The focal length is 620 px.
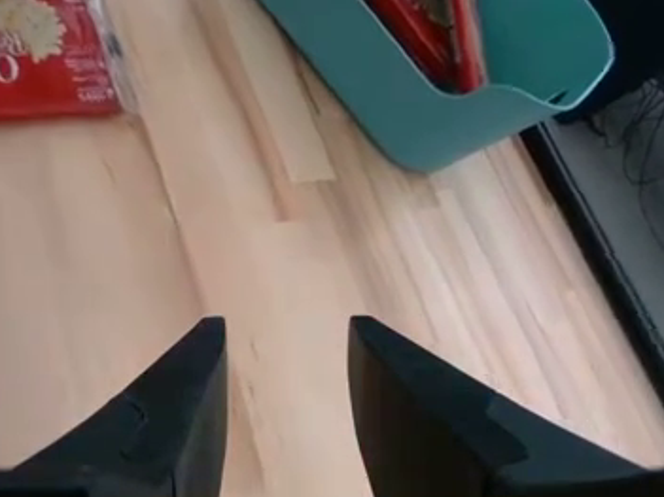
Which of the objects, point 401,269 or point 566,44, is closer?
point 401,269

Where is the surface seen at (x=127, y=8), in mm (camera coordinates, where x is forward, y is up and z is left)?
(385, 159, 135)

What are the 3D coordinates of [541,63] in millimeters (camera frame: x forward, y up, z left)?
(529, 152, -169)

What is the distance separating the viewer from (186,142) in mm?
369

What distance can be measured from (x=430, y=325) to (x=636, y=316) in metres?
0.232

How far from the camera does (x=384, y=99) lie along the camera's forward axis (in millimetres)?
438

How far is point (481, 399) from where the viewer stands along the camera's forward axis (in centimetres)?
7.8

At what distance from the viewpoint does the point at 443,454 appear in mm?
72

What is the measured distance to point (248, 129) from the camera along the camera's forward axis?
1.329 ft

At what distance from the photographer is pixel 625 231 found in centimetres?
250.1

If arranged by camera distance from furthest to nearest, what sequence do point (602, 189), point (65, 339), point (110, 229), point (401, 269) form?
point (602, 189), point (401, 269), point (110, 229), point (65, 339)

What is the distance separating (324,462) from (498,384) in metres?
0.163

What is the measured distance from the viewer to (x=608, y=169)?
8.665 ft

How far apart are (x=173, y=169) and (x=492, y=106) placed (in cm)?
20.5

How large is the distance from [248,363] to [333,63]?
23.2cm

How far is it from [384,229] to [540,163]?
232 mm

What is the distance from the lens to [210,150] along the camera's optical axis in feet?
1.241

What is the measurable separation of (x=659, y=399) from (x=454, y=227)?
0.773 ft

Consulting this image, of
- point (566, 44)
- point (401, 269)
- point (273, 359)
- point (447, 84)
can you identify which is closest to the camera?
point (273, 359)

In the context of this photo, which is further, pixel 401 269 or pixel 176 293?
pixel 401 269

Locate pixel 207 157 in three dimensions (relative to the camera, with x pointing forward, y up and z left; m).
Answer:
(0.374, 0.057, 0.078)

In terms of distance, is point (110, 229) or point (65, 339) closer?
point (65, 339)

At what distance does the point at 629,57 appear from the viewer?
2.338 meters
